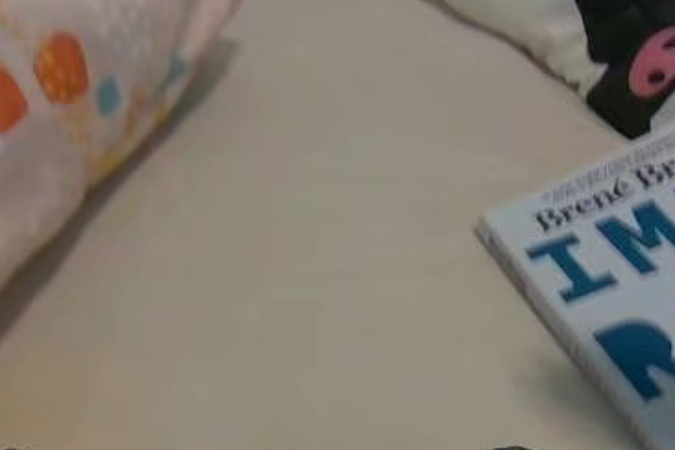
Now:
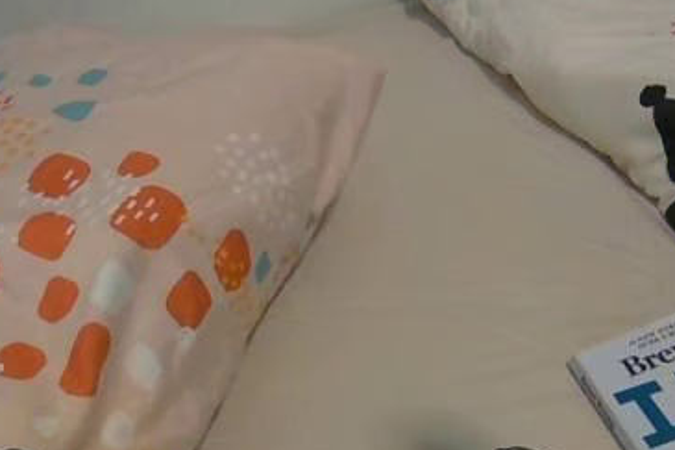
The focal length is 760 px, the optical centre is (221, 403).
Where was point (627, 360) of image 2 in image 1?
[541, 213]
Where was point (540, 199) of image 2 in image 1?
[451, 83]
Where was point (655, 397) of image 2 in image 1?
[572, 249]
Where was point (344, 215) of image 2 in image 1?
[231, 95]
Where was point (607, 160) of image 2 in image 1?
[524, 50]
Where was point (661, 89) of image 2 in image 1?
out of view
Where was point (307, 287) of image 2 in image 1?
[179, 158]
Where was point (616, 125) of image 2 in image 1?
[533, 5]
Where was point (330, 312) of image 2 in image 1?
[202, 181]
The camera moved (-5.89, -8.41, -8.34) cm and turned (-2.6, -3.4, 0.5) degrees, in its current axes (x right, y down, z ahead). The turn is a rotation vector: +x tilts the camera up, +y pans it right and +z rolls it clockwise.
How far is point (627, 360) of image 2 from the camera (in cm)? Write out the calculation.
Match in image 1: (541, 213)
Lens distortion: small
Without the rotation = (541, 213) rotated by (2.6, 3.4, -0.5) degrees = (598, 167)
Disparity in y = 167 - 360 = -193 px
Pixels from centre = 167 - 403 = -236 px
Depth = (focal length · move down - pixels from centre · move ahead) / disparity = (760 · (-8.41) - (-236) · (-8.34)) / (-193) = (-6391.6 - 1968.24) / (-193) = -8359.84 / (-193) = 43.3 cm
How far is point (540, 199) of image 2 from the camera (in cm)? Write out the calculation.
Match in image 1: (451, 83)
Lens distortion: small
Without the rotation = (451, 83) rotated by (2.6, 3.4, -0.5) degrees = (504, 32)
Disparity in y = 32 - 199 = -167 px
Pixels from centre = 32 - 403 = -371 px
Depth = (focal length · move down - pixels from centre · move ahead) / disparity = (760 · (-8.41) - (-371) · (-8.34)) / (-167) = (-6391.6 - 3094.14) / (-167) = -9485.74 / (-167) = 56.8 cm
